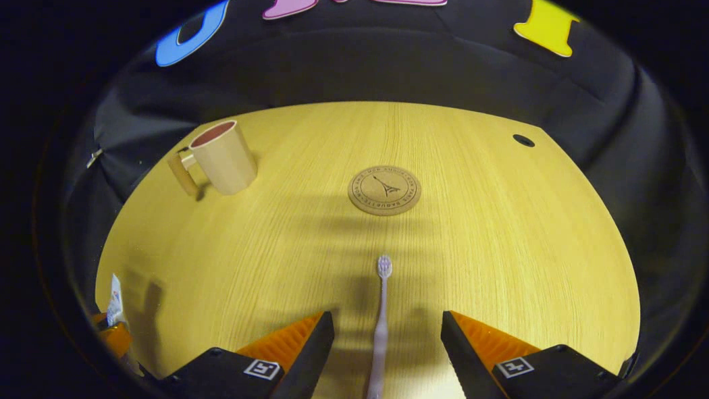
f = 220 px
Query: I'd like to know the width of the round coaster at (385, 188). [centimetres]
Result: Maybe 9.2 centimetres.
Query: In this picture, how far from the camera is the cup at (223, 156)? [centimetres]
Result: The depth is 20.5 centimetres.
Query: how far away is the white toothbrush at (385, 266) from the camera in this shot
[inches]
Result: It's 7.8 inches away.
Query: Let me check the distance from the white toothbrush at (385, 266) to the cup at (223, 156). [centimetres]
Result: It's about 24.4 centimetres.
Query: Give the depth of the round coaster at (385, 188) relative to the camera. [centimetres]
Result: Approximately 27.6 centimetres.
